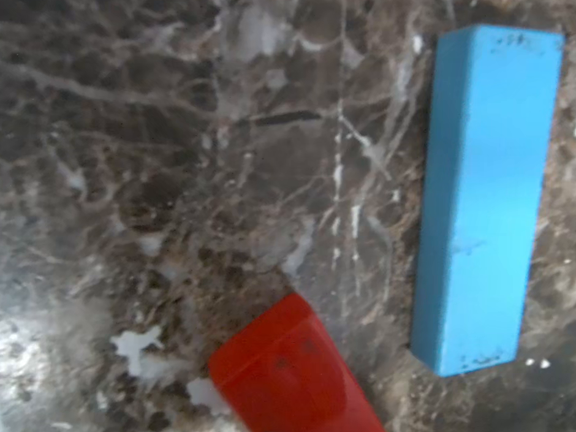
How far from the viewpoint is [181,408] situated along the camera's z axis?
10.7 cm

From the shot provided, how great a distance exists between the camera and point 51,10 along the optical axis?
0.083 metres

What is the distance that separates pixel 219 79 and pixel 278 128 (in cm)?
1.8

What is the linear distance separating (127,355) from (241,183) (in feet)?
0.161

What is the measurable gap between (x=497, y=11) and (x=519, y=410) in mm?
128

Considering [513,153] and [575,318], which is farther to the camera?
[575,318]

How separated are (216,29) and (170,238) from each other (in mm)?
46

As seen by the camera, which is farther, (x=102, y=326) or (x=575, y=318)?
(x=575, y=318)

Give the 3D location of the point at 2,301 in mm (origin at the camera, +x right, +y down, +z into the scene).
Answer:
(-63, 18, 89)

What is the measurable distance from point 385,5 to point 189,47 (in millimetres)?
50

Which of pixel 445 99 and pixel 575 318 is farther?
pixel 575 318

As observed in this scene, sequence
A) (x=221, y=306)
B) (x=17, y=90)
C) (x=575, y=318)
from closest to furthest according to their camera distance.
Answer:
(x=17, y=90)
(x=221, y=306)
(x=575, y=318)

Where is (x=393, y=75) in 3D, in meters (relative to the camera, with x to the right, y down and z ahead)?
(0.027, -0.034, 0.110)

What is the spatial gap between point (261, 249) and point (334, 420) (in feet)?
0.153

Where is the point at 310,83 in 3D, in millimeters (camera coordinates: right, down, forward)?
(5, -30, 103)

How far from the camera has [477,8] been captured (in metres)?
0.115

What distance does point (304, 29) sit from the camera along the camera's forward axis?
3.96 inches

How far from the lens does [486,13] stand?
116 millimetres

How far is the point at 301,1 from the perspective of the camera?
0.099m

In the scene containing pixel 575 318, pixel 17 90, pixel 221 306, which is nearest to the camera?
pixel 17 90

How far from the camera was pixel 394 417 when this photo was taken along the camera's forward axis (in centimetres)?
13.3

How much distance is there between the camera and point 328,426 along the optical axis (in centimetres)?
10.6

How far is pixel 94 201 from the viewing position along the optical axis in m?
0.092
